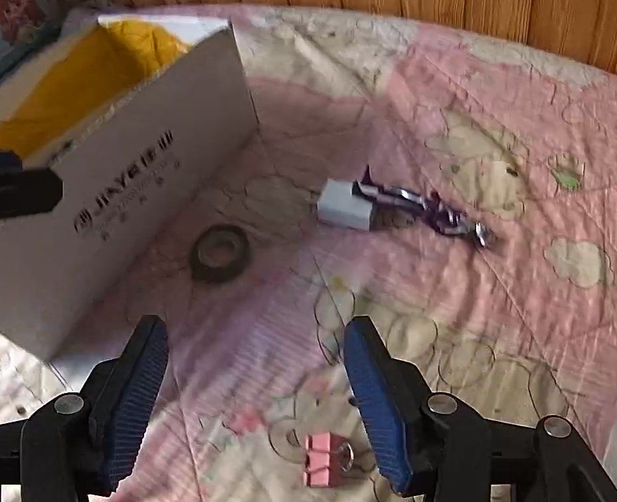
1. The pink binder clip seen at (323,460) — depth? Measure in cm. Roughly is fine.
around 21 centimetres
2. what is distance of point (53,8) to the camera
Measure in cm. Roughly is fine.
around 69 centimetres
3. Find the distance between point (244,452) and the camera. Measure in cm. Roughly is fine.
around 23 centimetres
